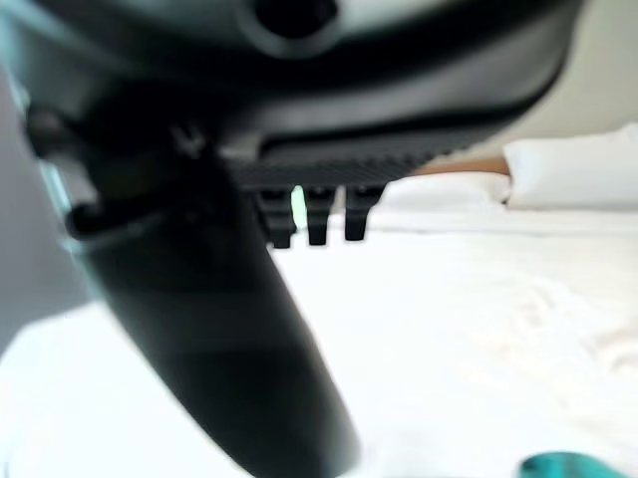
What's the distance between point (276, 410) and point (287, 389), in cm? That's roughly 0.7 centimeters.
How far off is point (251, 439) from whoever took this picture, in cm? The depth is 8.0 centimeters.
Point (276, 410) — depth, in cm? About 7.9 centimeters.
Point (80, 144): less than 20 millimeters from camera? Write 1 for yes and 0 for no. 0
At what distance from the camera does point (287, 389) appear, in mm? Estimated at 78 millimeters.
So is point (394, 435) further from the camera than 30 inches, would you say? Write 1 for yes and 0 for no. 0
